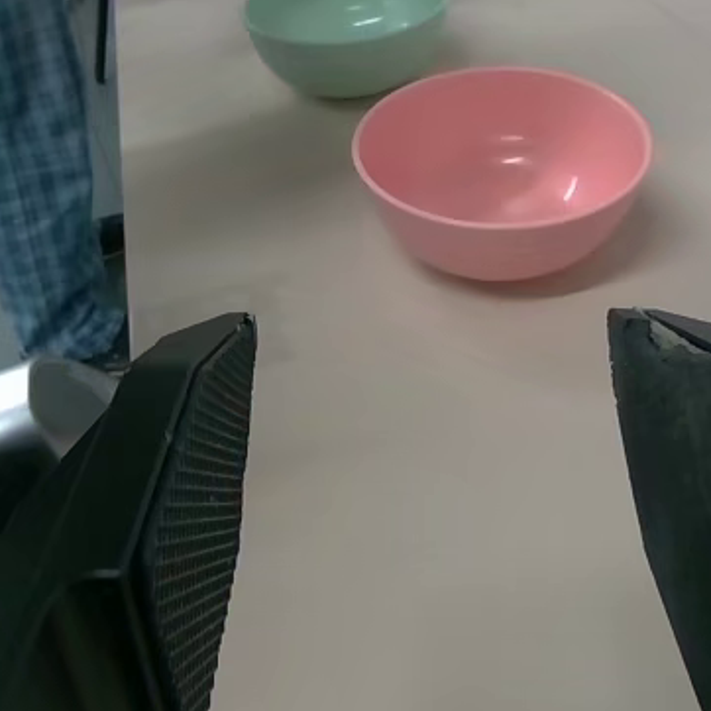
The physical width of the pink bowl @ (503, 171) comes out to 12.0 cm.
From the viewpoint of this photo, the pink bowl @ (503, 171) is 38.8 cm away.
